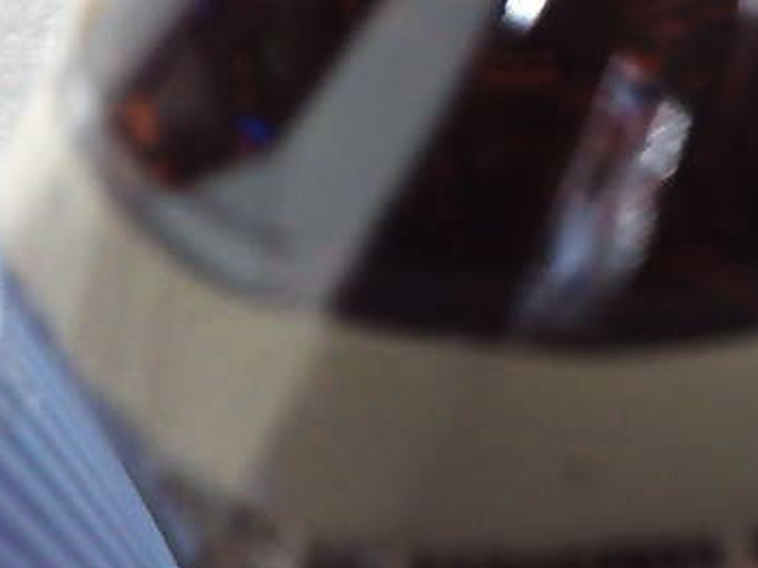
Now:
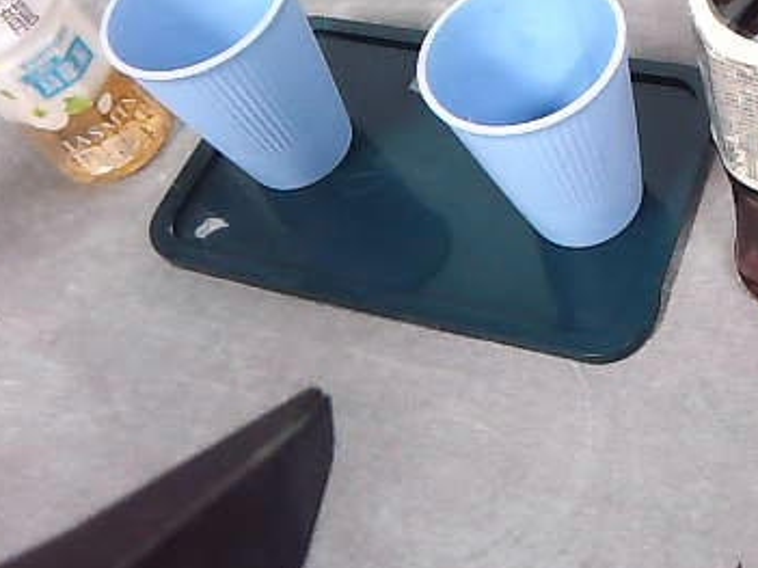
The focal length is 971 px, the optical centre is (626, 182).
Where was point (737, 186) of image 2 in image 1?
out of view
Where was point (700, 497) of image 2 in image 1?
out of view
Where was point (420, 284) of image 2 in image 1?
out of view
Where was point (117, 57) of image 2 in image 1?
out of view
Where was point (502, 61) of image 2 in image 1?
out of view
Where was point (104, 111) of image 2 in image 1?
out of view
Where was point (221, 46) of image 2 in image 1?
out of view
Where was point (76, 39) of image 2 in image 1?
out of view
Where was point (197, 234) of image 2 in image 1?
out of view
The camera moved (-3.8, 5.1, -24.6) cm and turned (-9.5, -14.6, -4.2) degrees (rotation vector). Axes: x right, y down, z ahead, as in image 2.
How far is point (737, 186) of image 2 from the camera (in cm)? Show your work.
In image 1: out of view, so can't triangulate
Estimated depth ~ 34.7 cm
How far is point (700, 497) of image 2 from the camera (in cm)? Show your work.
In image 1: out of view, so can't triangulate
Estimated depth ~ 37.9 cm
